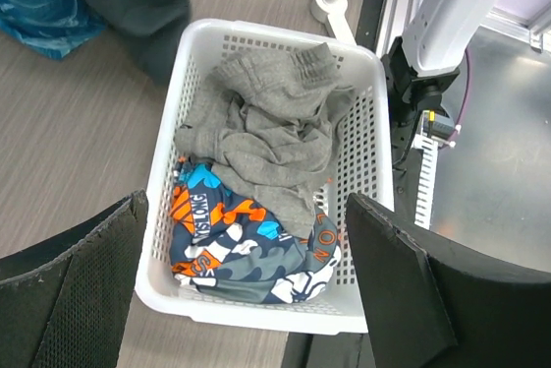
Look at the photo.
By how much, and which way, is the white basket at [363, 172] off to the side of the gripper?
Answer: right by 5.3in
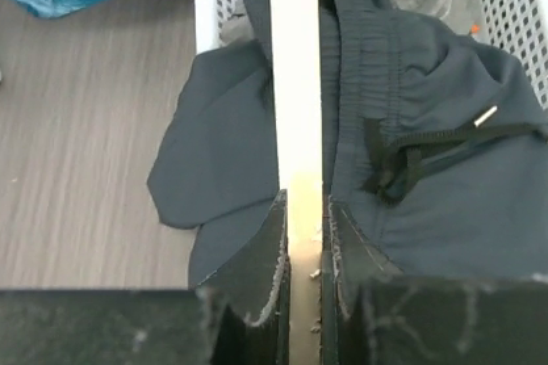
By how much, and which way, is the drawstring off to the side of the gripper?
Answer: right by 1.9in
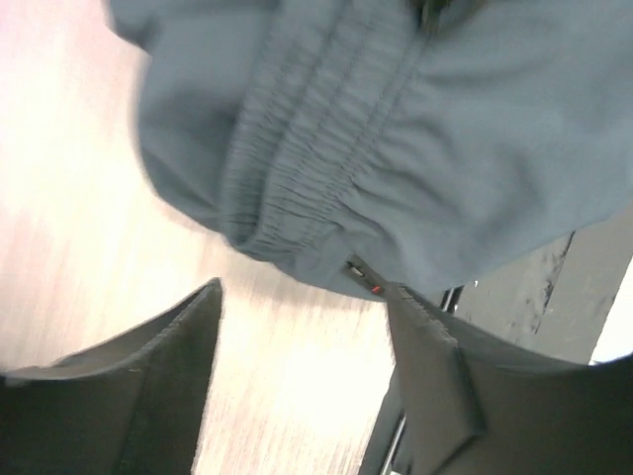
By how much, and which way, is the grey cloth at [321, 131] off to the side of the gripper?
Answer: right by 0.2in
